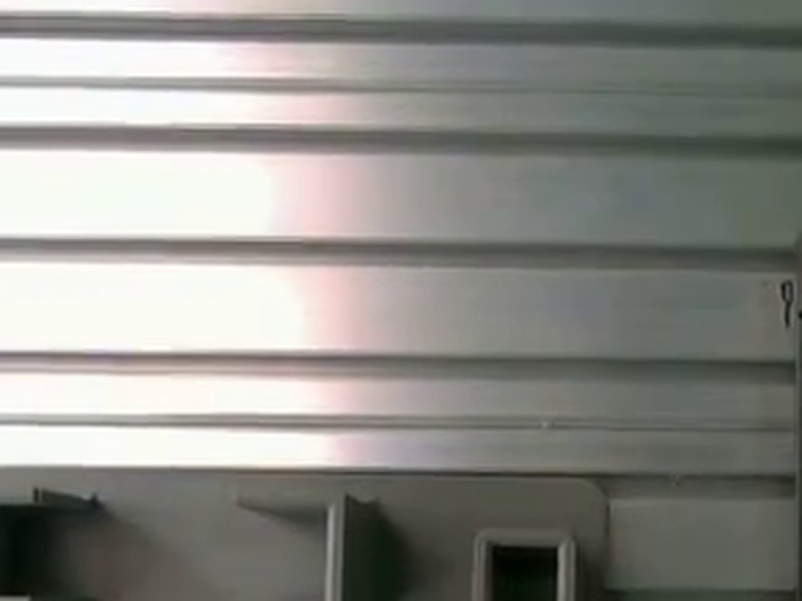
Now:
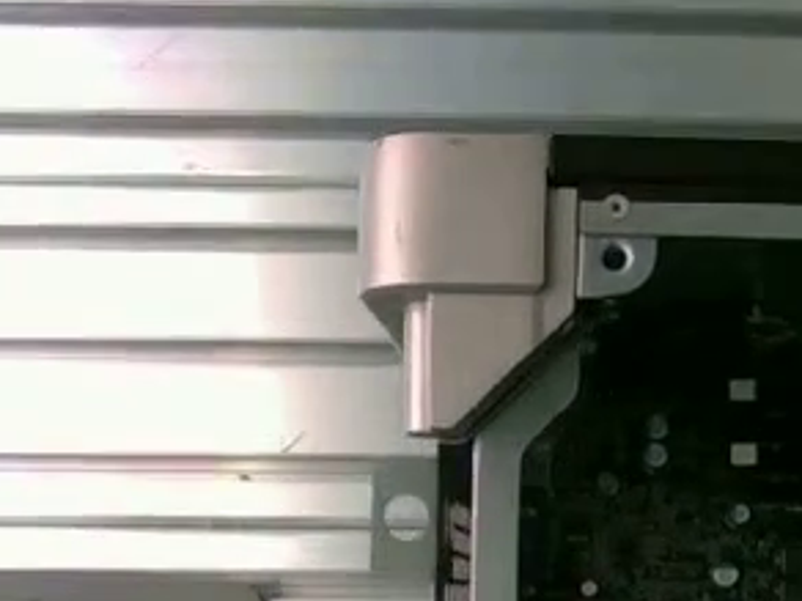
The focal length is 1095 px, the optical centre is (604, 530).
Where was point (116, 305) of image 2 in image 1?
[450, 210]
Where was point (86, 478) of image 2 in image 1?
[423, 380]
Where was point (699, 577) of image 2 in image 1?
out of view
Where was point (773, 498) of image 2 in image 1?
out of view
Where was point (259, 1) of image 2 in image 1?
out of view
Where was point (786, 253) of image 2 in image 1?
out of view
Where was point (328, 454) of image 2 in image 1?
[663, 356]
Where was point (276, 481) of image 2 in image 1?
[612, 383]
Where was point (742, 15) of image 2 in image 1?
out of view
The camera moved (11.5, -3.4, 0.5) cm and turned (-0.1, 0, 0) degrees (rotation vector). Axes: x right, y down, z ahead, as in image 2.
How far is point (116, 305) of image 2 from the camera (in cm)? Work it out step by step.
In image 1: (450, 210)
Lens distortion: small
With the camera's turn undone = (450, 210) rotated by (0.1, 0, 0) degrees = (450, 208)
Disparity in x = 450 - 116 = 334 px
Pixels from centre = 450 - 604 = -154 px
Depth = (focal length * move right - pixels from centre * move ahead) / disparity = (1095 * 11.5 - (-154) * 0.5) / 334 = (12592.5 - (-77)) / 334 = 12669.5 / 334 = 37.9 cm
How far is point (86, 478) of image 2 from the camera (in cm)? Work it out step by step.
In image 1: (423, 380)
Lens distortion: small
With the camera's turn undone = (423, 380) rotated by (0.1, 0, 0) degrees = (423, 378)
Disparity in x = 423 - 86 = 337 px
Pixels from centre = 423 - 604 = -181 px
Depth = (focal length * move right - pixels from centre * move ahead) / disparity = (1095 * 11.5 - (-181) * 0.5) / 337 = (12592.5 - (-90.5)) / 337 = 12683 / 337 = 37.6 cm
